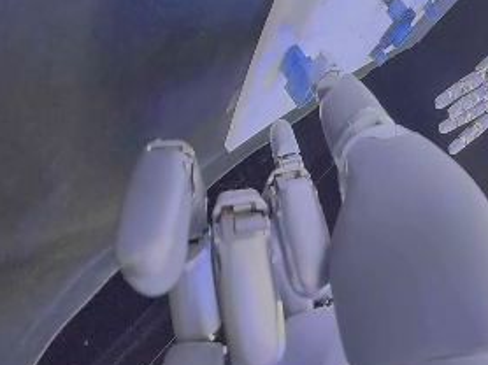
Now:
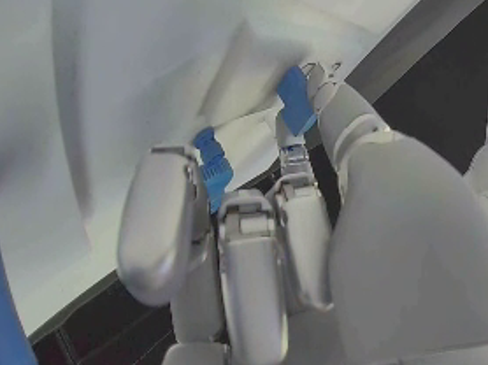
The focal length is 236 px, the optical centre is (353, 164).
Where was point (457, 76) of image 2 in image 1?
out of view
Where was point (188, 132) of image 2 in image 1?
out of view
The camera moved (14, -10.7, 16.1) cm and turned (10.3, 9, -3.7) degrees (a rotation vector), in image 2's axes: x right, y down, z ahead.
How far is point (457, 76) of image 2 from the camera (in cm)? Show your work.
Same point in image 1: out of view, so can't triangulate
Estimated depth ≈ 63.8 cm
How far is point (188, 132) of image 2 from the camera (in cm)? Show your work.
Same point in image 1: out of view, so can't triangulate
Estimated depth ≈ 10.8 cm
